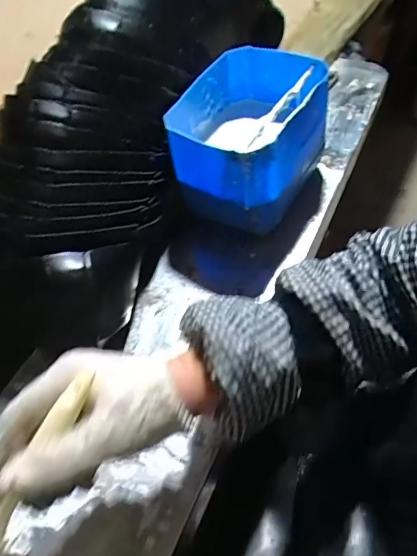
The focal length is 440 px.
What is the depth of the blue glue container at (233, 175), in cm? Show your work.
Edge pixels: (250, 46), (251, 233)
Physical size ≈ 22.0 cm
Size in pixels = √((251 − 250)² + (233 − 46)²) = 187 px
Distance from the camera = focal length × physical size / size in pixels = 440 × 22.0 / 187 = 51.8 cm
